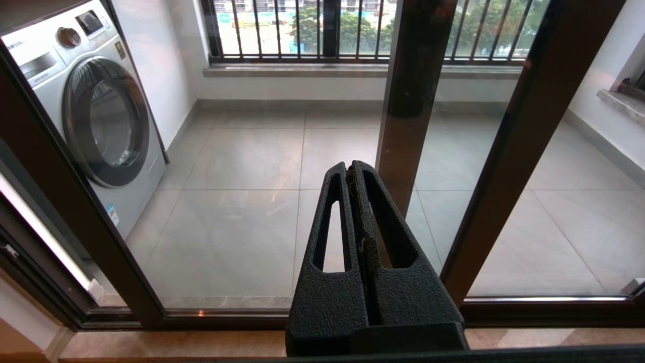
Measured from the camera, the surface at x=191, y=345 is 1.130 m away.
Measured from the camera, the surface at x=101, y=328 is 1.183 m away.
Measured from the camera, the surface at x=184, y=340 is 1.146 m away.
